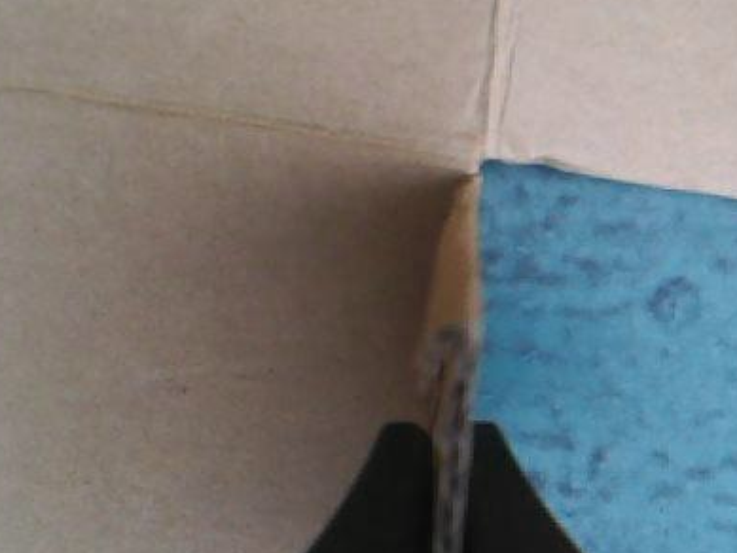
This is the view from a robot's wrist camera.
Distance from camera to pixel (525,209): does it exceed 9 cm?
yes
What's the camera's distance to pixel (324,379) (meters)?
The depth is 0.16 m.
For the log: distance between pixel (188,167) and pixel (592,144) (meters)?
Somewhere around 0.07 m.
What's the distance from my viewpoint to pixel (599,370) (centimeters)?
Roughly 17 cm.
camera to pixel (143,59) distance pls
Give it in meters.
I'd say 0.15 m.
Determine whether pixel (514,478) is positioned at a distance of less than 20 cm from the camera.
yes
